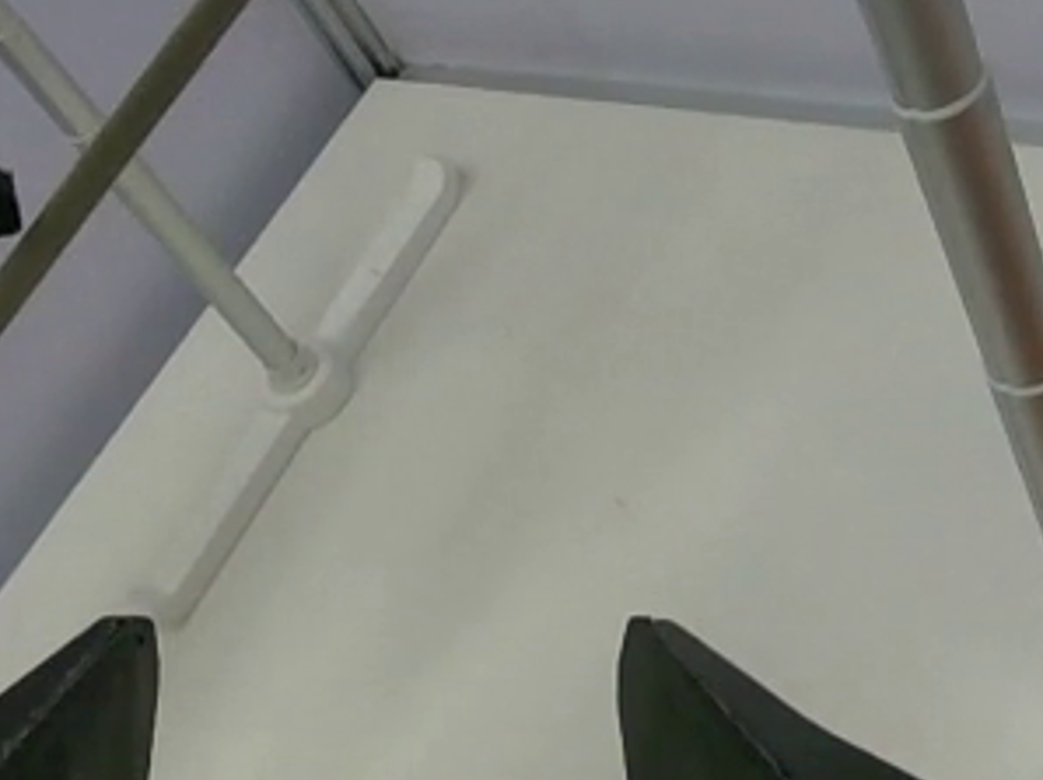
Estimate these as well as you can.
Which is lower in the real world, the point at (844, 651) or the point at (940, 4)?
The point at (844, 651)

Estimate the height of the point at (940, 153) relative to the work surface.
0.342 metres

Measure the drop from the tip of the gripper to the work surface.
0.472 metres

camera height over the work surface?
0.587 metres

